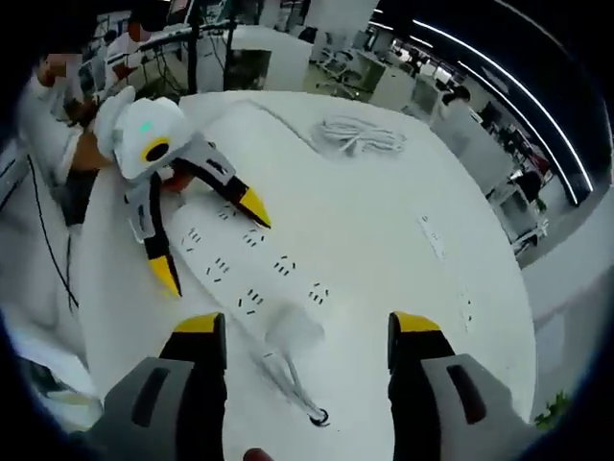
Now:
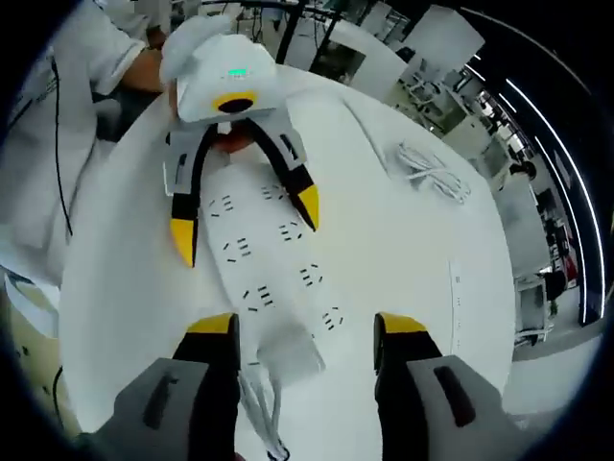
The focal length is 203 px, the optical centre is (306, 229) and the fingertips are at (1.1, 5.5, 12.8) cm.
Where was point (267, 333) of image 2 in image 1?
[267, 323]
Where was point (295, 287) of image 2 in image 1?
[276, 280]
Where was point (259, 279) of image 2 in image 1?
[245, 285]
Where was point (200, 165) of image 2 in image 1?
[157, 211]
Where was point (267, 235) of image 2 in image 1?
[236, 248]
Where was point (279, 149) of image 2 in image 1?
[210, 172]
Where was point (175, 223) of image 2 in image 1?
[153, 263]
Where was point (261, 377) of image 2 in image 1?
[275, 358]
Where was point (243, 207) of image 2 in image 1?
[208, 234]
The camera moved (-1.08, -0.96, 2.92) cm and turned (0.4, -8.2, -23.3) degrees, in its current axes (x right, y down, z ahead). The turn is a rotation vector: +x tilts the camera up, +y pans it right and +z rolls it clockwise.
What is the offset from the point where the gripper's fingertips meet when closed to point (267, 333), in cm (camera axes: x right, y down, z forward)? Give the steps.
Same point in image 1: (267, 323)
Lens distortion: too large to triangulate
Depth by eye: about 14.9 cm
Right of the camera: about -3.3 cm
Down from the camera: about 8.6 cm
Offset = (right, down, depth) - fingertips = (-3.3, 8.6, 14.9) - (1.1, 5.5, 12.8) = (-4.4, 3.1, 2.1) cm
Is that point where the fingertips would close? no
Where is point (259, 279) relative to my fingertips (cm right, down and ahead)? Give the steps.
Same point in image 1: (245, 285)
Lens distortion: small
Corrected for the turn = (245, 285) rotated by (-0.4, 8.2, 23.3) degrees = (258, 262)
Parallax in y = 262 - 279 = -17 px
Pixels from centre = 262 - 229 = 33 px
Depth = (focal length * move down - pixels from centre * move ahead) / parallax = (203 * (-0.96) - 33 * 2.92) / (-17) = (-194.88 - 96.36) / (-17) = -291.24 / (-17) = 17.1 cm
Right of the camera: about -4.2 cm
Down from the camera: about 4.4 cm
Offset = (right, down, depth) - fingertips = (-4.2, 4.4, 17.1) - (1.1, 5.5, 12.8) = (-5.3, -1.1, 4.3) cm
Is that point where the fingertips would close? no
